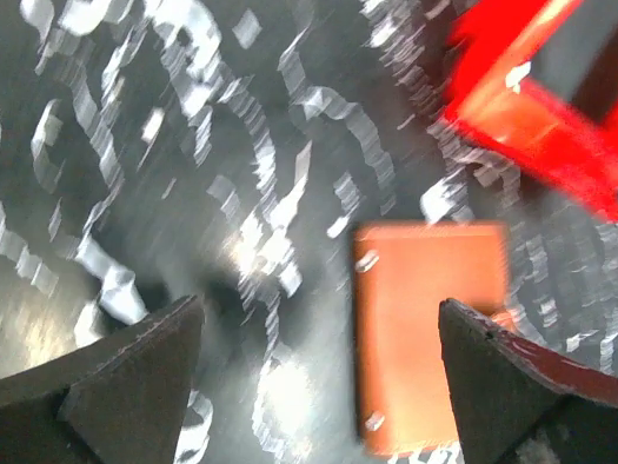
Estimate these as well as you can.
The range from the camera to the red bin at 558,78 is 0.242m.
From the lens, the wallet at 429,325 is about 0.217m away.
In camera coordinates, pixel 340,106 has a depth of 0.220m.
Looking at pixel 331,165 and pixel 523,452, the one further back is pixel 331,165.
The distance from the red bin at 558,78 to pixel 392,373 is 0.179m.
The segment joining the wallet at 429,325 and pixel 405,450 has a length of 0.058m.
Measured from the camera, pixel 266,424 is 0.202m away.
